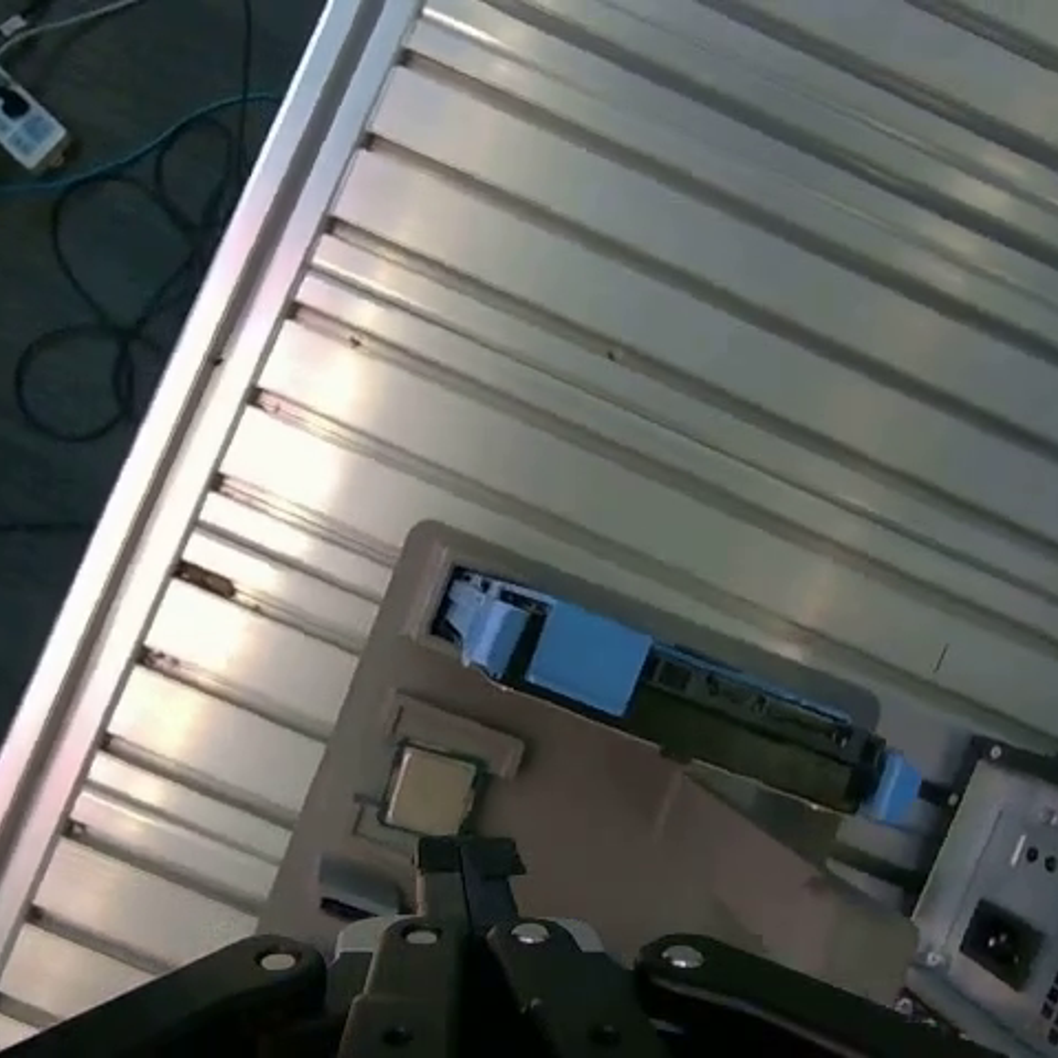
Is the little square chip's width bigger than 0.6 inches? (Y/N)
Y
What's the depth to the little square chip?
13.8 inches
